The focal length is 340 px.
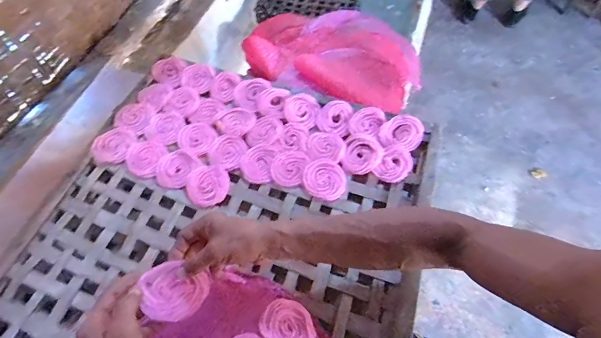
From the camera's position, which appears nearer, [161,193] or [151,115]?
[161,193]

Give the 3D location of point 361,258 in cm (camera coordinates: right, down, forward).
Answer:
(7.7, 11.2, 43.1)

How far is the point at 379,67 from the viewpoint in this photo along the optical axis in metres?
1.068

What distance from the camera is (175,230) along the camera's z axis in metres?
0.558

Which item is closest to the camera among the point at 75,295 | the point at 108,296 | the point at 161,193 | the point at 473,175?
the point at 108,296

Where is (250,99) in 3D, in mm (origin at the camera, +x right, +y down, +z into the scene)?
(-99, -137, 675)

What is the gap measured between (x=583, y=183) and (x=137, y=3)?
190.1 centimetres

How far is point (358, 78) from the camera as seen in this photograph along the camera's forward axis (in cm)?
104.4

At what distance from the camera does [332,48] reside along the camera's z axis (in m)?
1.106

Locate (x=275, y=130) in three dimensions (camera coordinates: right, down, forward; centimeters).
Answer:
(-4.7, -7.1, 63.5)

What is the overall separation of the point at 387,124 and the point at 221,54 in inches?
33.98

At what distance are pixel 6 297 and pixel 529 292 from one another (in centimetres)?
66.5

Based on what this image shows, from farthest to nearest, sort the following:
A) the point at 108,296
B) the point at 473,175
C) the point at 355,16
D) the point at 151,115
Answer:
the point at 473,175
the point at 355,16
the point at 151,115
the point at 108,296

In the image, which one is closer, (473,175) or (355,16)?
(355,16)

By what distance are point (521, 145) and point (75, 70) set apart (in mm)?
1761

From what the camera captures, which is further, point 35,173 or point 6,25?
point 6,25

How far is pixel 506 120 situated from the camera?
1.697 meters

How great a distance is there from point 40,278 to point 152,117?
1.048 ft

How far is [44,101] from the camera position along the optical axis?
820 mm

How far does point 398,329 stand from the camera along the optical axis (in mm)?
460

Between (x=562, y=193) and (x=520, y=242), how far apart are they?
1.538 metres

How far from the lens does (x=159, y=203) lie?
1.910ft

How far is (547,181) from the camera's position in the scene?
1.545 metres
